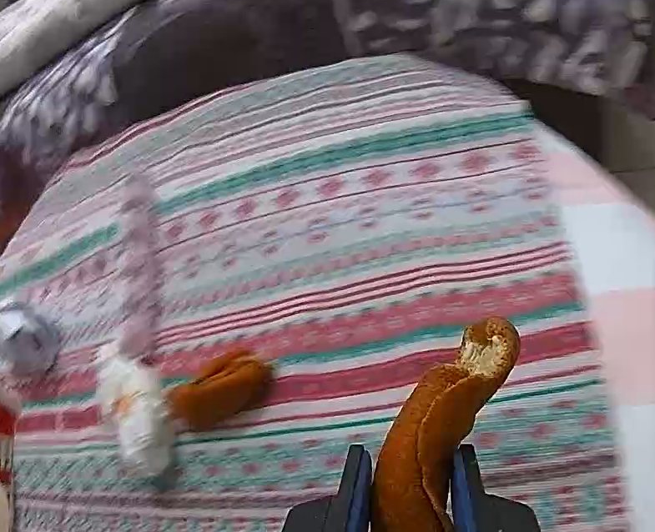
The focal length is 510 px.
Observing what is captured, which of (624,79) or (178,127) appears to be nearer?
(624,79)

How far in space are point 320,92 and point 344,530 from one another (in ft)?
1.191

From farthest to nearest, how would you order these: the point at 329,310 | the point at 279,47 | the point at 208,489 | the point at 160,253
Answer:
the point at 279,47
the point at 160,253
the point at 329,310
the point at 208,489

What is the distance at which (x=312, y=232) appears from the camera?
11.55 inches

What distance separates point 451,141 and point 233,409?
19.6 cm

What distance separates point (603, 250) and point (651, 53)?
0.286m

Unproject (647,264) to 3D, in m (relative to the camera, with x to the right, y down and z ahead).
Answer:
(0.144, -0.004, 0.203)

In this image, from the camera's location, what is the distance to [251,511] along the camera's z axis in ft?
0.700

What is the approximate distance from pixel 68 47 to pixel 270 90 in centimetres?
39.8

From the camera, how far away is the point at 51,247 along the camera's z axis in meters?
0.431

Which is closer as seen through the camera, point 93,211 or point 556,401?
point 556,401

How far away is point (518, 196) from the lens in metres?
0.256

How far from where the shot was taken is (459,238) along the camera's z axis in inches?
9.96

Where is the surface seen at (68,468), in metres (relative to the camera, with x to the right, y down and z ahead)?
(-0.172, 0.120, 0.282)

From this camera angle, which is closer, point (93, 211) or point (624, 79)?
point (624, 79)

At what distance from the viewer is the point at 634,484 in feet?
0.495

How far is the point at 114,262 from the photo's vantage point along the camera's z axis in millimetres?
372

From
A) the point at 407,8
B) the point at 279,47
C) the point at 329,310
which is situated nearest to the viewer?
the point at 329,310

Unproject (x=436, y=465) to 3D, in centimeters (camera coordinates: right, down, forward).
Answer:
(2.3, 4.3, 10.3)

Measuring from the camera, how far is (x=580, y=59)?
0.357 m

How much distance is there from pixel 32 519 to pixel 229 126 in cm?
33.3

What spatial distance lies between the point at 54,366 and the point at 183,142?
0.215m

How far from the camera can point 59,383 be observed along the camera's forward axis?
33.0 cm
